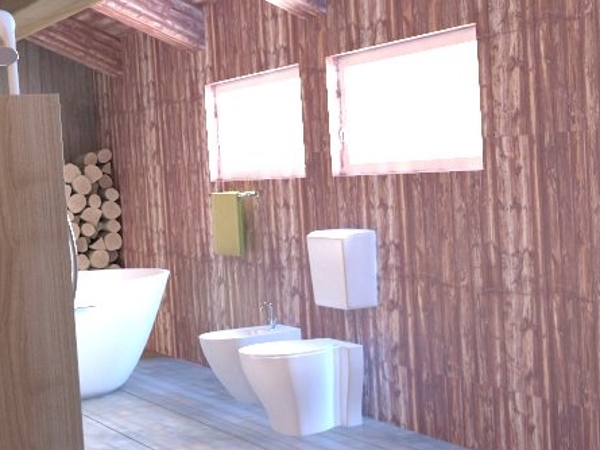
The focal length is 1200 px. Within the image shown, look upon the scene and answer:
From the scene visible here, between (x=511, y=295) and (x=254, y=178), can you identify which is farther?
(x=254, y=178)

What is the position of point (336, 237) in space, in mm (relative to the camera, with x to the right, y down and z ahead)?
(168, 59, 5509)

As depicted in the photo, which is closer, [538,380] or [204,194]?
[538,380]

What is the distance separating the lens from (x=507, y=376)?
15.5 ft

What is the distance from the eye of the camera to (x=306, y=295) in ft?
20.4

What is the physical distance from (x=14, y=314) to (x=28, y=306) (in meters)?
0.05

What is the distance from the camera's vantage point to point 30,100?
3.45 meters

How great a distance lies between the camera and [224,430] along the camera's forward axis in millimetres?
5644

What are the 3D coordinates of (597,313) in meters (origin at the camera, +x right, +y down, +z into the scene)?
(1.05, 0.31, 4.21)

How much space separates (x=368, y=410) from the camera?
18.8ft

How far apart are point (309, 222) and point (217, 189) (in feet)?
3.89

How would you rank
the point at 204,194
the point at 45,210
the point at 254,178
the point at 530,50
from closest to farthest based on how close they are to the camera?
the point at 45,210 < the point at 530,50 < the point at 254,178 < the point at 204,194

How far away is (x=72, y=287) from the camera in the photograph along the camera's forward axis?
3.52 meters

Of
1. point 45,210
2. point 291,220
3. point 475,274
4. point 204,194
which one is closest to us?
point 45,210

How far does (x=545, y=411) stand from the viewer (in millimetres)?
4515

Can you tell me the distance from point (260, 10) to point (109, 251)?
304cm

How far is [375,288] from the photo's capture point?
556cm

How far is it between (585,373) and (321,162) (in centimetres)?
209

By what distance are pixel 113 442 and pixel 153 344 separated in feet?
9.49

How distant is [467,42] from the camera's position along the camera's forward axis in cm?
489

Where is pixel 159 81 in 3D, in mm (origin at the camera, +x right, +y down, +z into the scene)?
(-923, -945, 7890)

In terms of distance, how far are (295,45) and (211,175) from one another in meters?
1.40

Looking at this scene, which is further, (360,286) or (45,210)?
(360,286)
